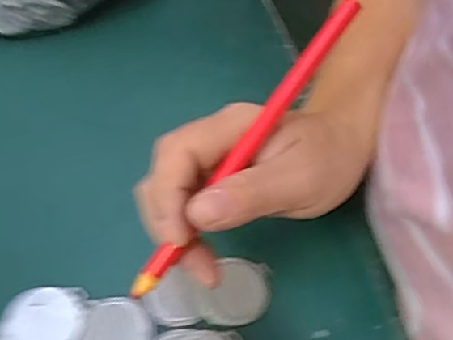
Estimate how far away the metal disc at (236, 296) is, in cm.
34.0
